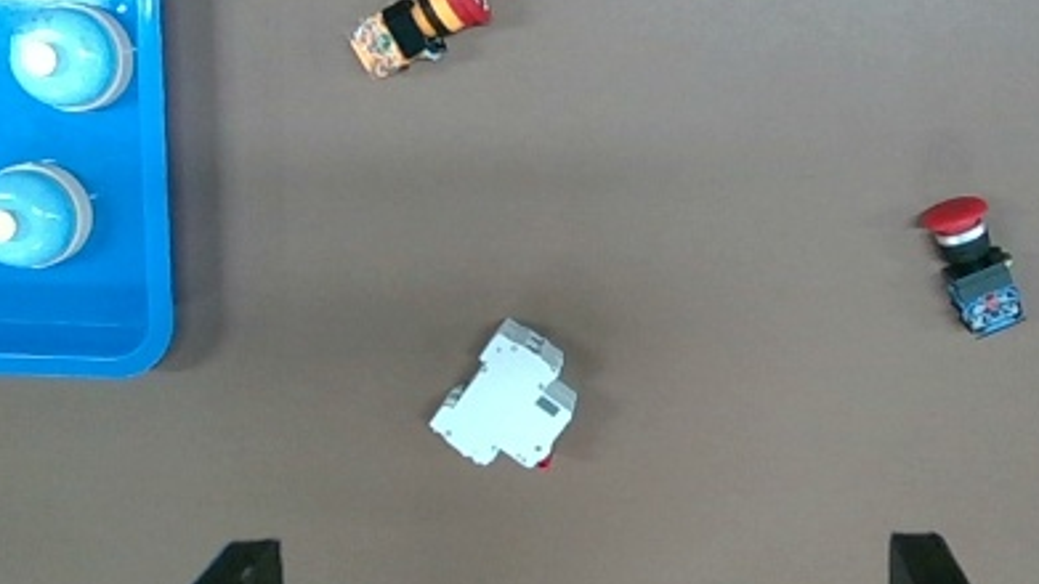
How wide does the white breaker measure?
=> 6.5 cm.
What's the distance to the bells from the camera position?
=> 59.6 cm.
